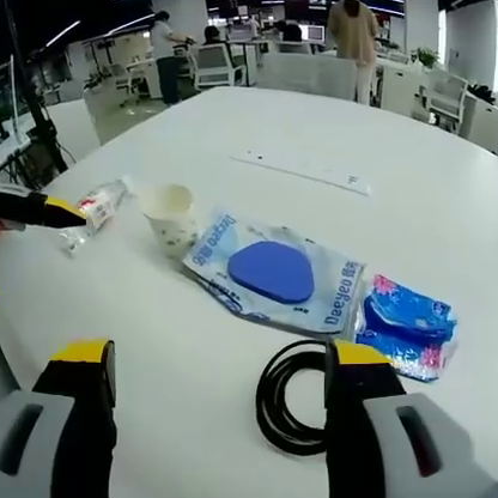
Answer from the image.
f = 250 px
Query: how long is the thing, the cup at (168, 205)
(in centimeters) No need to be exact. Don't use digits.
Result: ten centimetres
